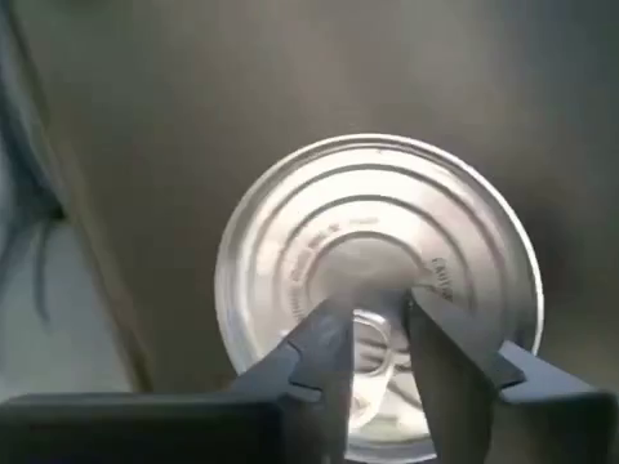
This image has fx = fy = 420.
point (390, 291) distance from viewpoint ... 10.3cm.
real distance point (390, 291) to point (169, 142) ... 10.9cm.
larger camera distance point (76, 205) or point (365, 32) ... Point (76, 205).
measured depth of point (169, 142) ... 16.7cm.
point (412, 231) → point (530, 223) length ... 4.2cm.
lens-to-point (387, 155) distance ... 10.3cm.
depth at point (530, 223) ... 11.6cm.
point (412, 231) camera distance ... 10.0cm.
